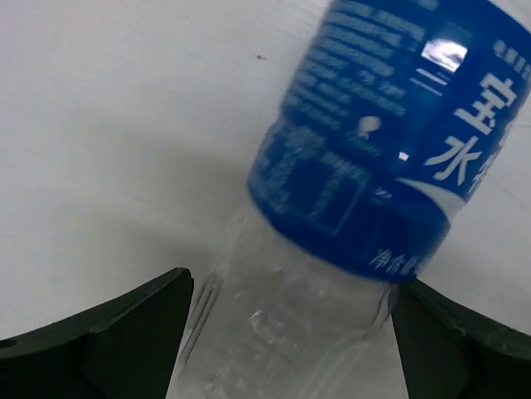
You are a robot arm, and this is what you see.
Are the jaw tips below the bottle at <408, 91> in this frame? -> Yes.
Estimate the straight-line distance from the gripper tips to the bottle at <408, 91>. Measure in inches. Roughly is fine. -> 3 in from the fingertips.
